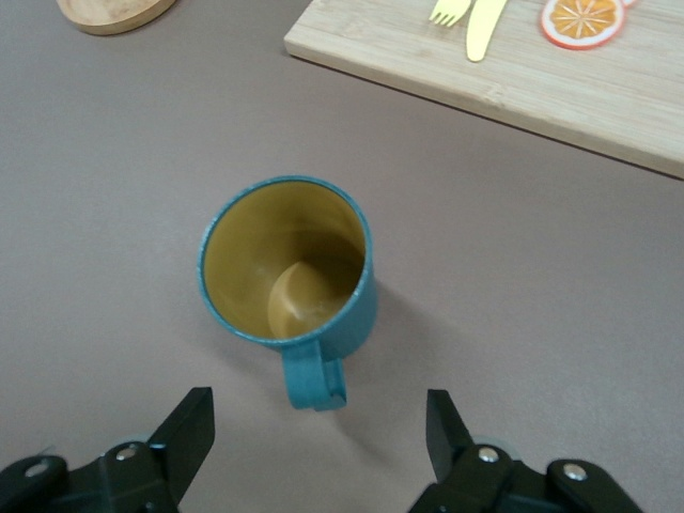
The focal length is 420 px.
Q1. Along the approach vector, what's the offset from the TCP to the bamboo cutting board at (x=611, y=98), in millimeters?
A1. ~144 millimeters

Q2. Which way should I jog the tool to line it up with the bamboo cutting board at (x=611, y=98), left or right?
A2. right

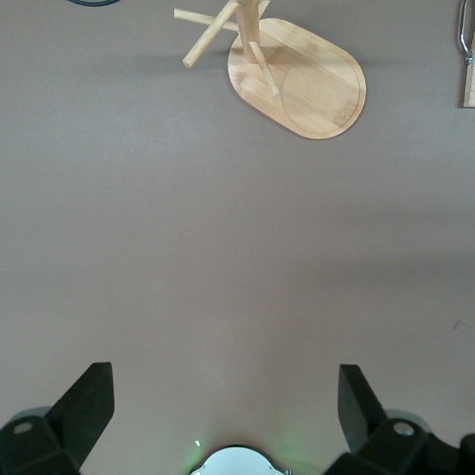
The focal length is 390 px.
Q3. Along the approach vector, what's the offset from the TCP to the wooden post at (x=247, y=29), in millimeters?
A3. ~292 millimeters

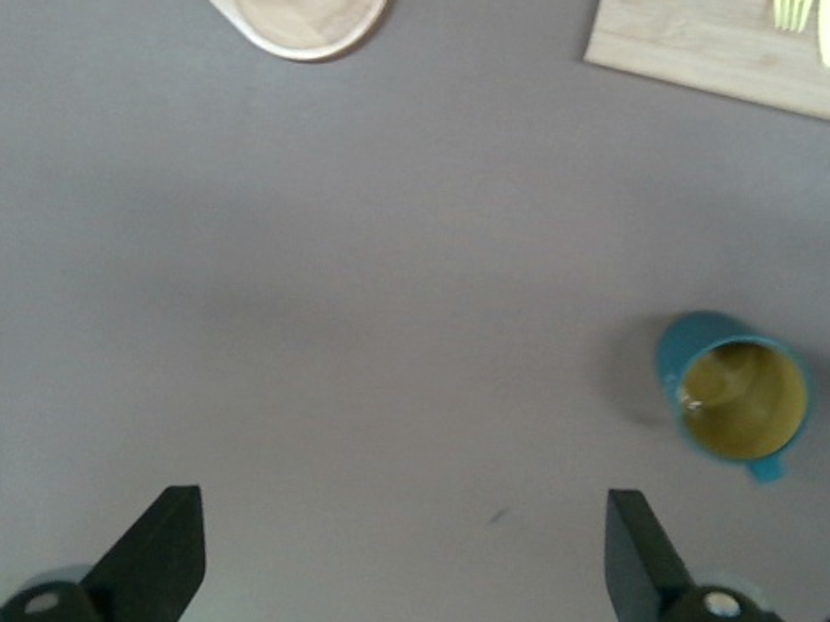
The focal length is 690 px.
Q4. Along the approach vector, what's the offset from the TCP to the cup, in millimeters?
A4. ~322 millimeters

